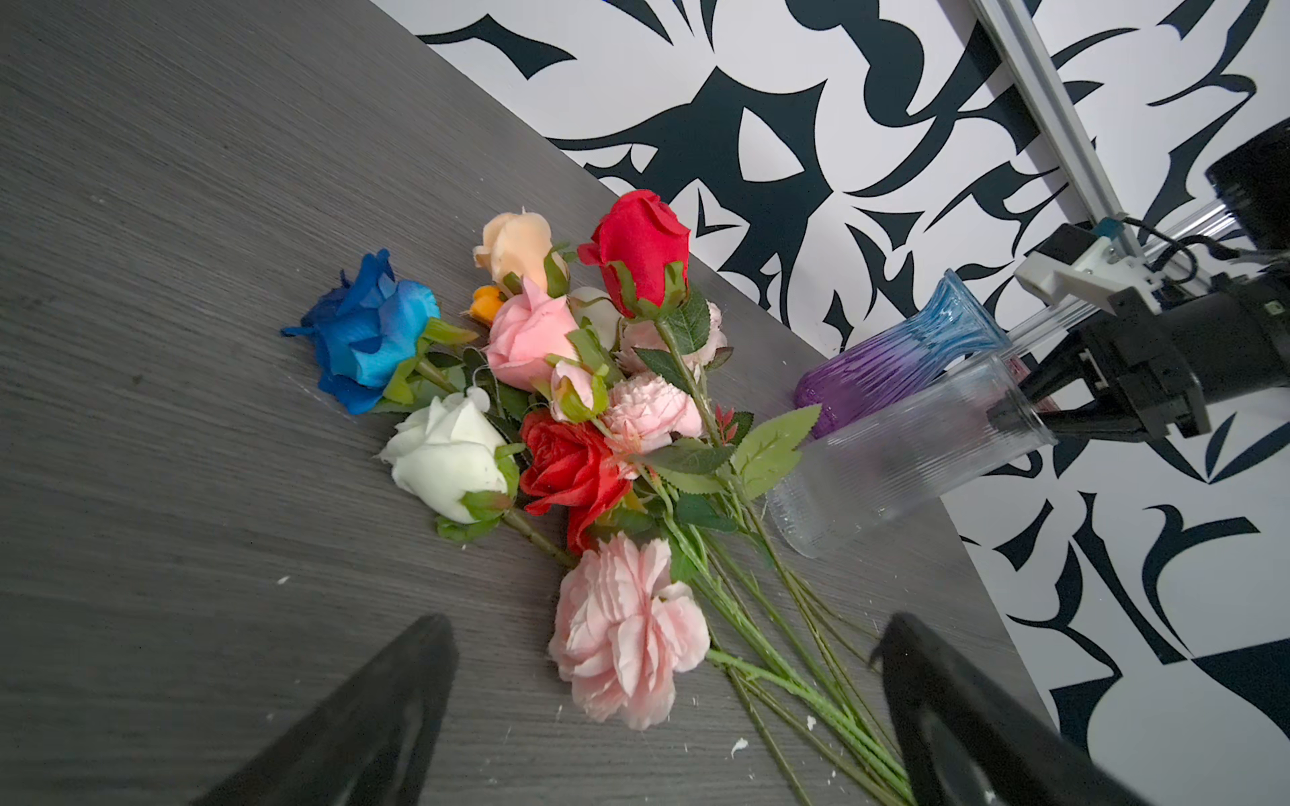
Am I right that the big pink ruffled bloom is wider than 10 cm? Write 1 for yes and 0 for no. 0
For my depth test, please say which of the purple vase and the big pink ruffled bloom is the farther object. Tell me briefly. The purple vase is the more distant one.
